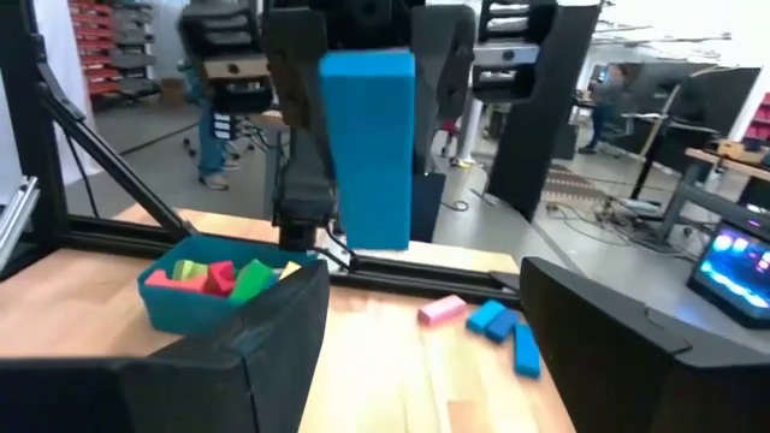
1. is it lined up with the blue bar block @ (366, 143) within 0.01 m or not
No.
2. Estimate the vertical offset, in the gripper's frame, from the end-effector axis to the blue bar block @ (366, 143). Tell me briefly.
Move 0.029 m up.
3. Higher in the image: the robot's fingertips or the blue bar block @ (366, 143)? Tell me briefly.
In the image, the blue bar block @ (366, 143) appears higher than the robot's fingertips.
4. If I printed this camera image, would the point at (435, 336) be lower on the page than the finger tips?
Yes.
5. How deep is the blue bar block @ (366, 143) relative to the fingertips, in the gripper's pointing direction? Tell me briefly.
About 0.046 m, forward only.
